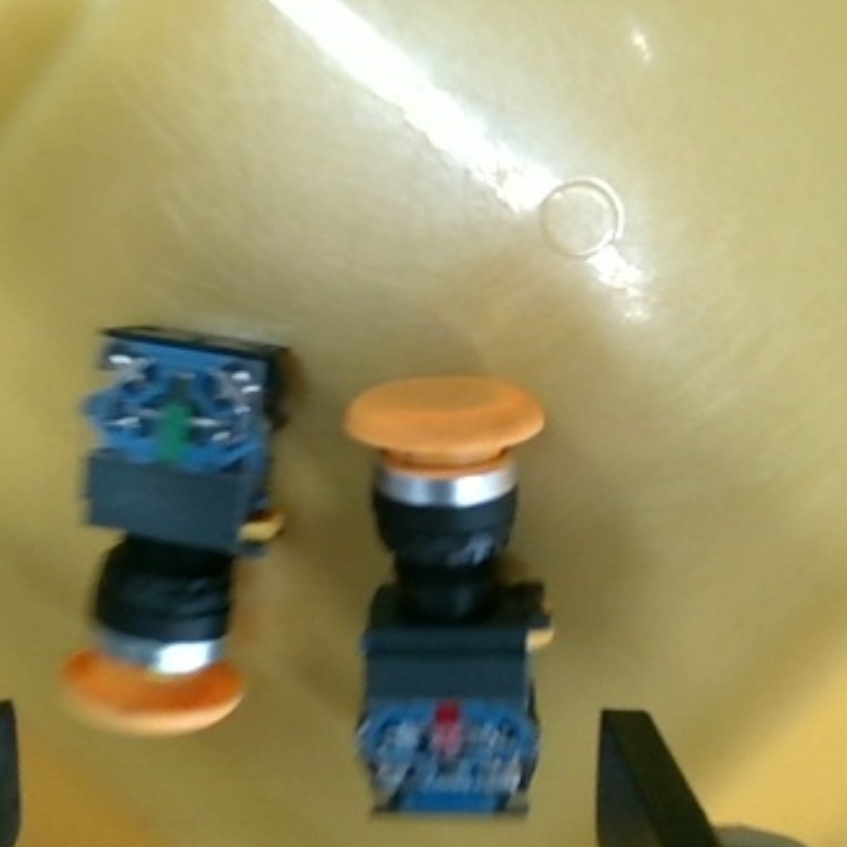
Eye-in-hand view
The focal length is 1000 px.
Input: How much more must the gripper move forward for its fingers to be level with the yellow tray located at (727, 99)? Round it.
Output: 5 centimetres.
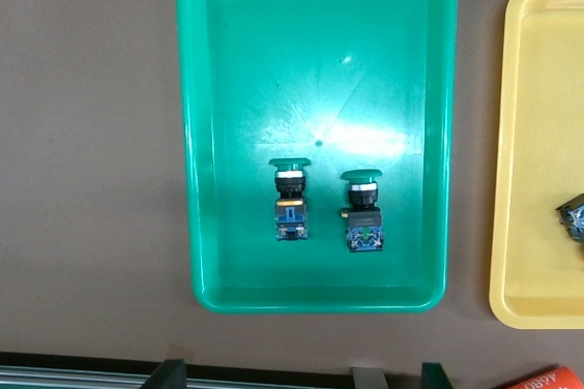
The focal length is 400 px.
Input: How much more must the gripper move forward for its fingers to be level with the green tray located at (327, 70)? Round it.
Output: 25 centimetres.
